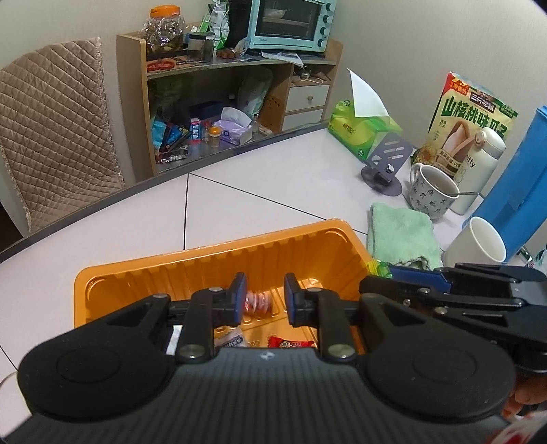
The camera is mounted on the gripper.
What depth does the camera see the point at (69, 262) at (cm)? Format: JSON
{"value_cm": 24.6}
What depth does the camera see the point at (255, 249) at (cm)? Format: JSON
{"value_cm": 23.1}
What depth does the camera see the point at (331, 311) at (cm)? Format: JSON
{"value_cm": 8.5}
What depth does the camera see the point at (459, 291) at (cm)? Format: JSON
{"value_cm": 14.5}
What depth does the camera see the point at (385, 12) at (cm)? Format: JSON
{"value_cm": 72.0}
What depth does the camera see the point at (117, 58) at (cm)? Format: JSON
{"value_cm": 74.1}
